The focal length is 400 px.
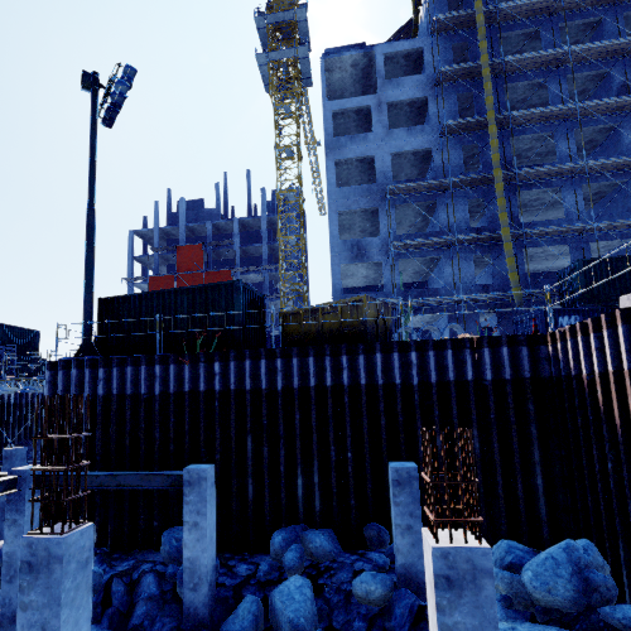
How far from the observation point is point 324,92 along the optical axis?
32269mm

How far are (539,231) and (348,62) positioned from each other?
19.5 meters

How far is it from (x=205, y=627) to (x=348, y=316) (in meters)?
9.49

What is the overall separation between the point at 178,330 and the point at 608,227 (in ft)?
89.7

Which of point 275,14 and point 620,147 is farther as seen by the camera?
point 275,14

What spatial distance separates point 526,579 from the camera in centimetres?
768

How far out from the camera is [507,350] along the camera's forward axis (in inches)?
465

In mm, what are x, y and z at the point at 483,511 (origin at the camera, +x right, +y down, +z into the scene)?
(4544, 5378, 10989)

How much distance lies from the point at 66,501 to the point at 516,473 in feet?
35.5

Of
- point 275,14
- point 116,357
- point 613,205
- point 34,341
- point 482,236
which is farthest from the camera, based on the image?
point 275,14

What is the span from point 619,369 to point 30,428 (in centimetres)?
3225

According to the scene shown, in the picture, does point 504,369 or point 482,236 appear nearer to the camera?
point 504,369

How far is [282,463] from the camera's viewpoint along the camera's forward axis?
1169cm

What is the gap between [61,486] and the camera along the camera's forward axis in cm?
999

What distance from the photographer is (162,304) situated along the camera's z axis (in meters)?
14.6

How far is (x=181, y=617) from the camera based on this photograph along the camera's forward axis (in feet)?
29.5

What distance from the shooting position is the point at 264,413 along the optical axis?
12039 millimetres

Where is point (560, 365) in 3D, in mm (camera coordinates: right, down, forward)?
(6387, 1367, 11054)

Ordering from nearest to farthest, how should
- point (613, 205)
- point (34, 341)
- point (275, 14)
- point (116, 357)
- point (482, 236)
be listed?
point (116, 357) < point (482, 236) < point (613, 205) < point (34, 341) < point (275, 14)

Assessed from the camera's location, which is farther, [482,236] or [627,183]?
[627,183]

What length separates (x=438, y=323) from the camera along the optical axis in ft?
107

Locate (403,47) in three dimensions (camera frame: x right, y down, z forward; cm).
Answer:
(633, -1972, 3217)

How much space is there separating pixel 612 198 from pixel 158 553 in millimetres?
32613
